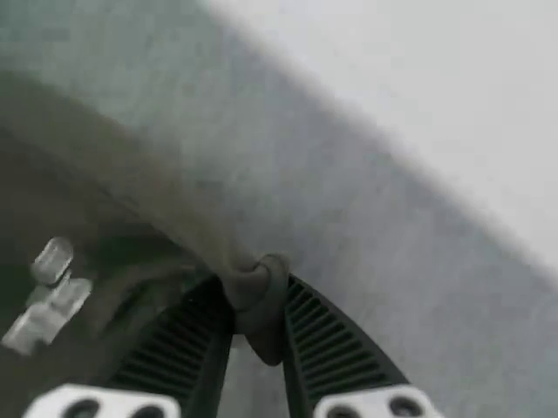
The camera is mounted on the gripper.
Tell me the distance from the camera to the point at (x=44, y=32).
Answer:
About 8.0in.
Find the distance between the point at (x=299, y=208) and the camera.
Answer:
About 10.1in.
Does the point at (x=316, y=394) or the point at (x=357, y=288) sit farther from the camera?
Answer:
The point at (x=357, y=288).
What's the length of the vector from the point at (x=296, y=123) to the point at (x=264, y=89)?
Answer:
About 1.2in.
